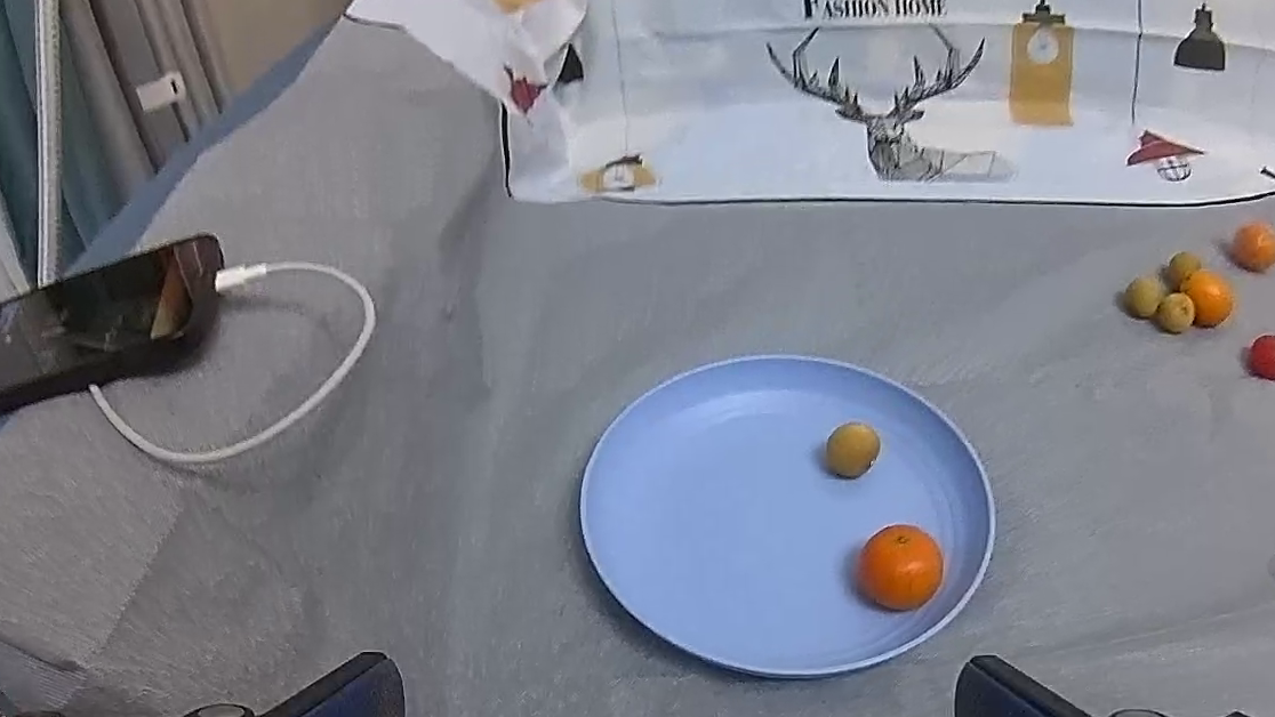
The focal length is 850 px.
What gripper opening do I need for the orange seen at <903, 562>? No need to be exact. 38 millimetres.
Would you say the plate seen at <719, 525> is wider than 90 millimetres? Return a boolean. True
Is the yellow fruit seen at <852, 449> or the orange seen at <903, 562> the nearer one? The orange.
